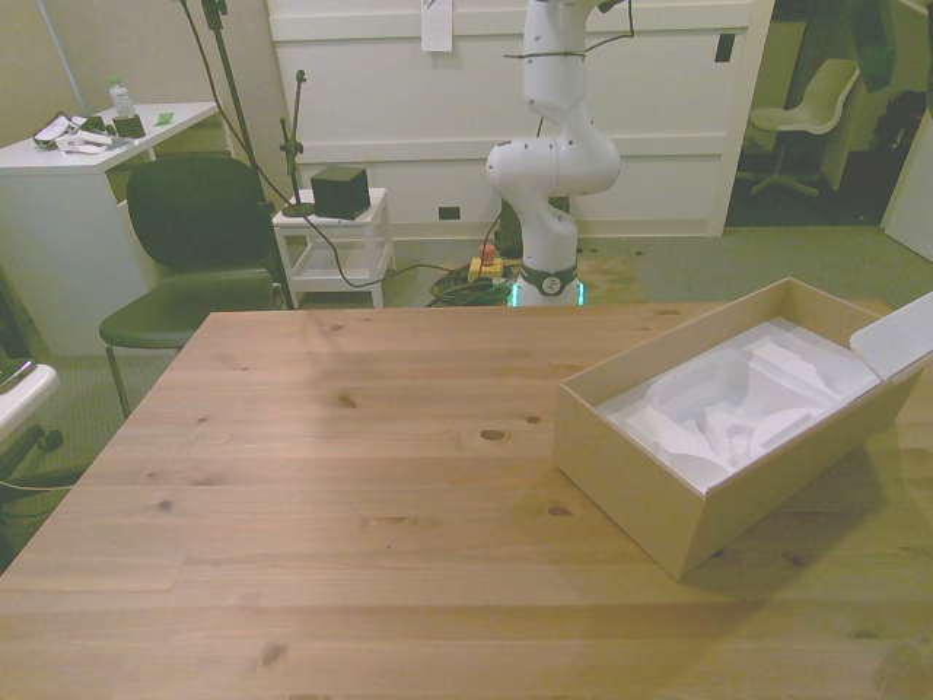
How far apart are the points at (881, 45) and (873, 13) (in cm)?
2.6
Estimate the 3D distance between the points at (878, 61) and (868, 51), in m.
0.01
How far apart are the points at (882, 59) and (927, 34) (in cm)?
10.7
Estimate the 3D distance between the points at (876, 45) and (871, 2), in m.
0.03
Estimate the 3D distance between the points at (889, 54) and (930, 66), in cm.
9.4
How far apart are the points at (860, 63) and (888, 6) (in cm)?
4.0
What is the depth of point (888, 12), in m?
0.44
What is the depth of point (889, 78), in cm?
43.5
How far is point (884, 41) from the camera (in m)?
0.43
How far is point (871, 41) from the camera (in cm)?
44.4
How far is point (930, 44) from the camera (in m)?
0.49
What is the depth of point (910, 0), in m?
0.49
